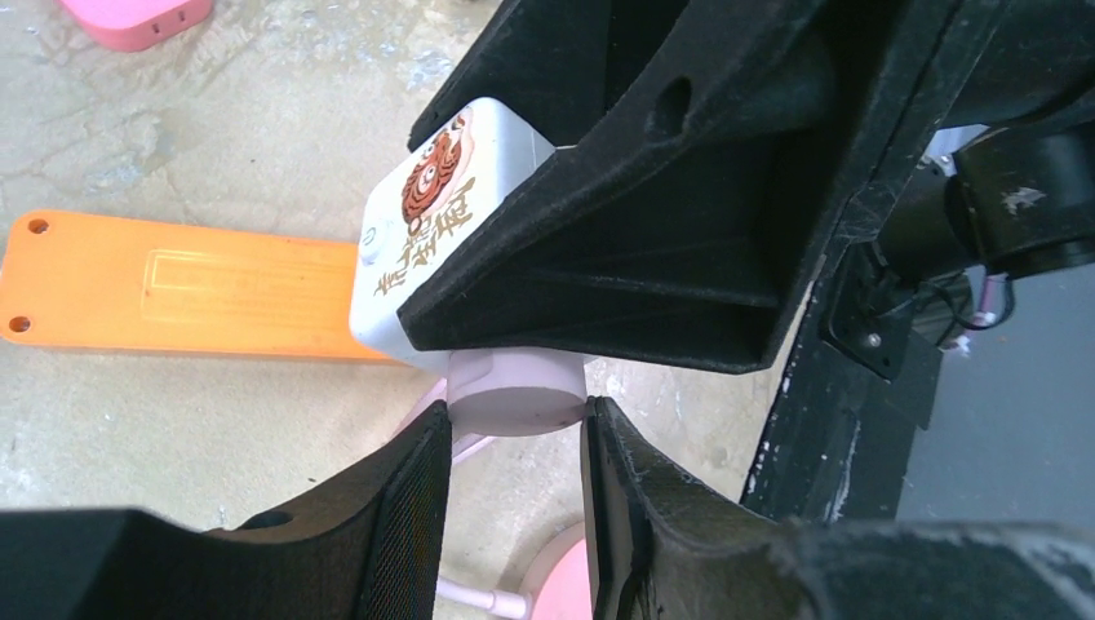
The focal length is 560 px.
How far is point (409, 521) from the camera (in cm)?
9.6
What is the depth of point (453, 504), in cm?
26.5
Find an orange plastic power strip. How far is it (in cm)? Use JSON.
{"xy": [115, 283], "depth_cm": 20.4}
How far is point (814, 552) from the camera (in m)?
0.038
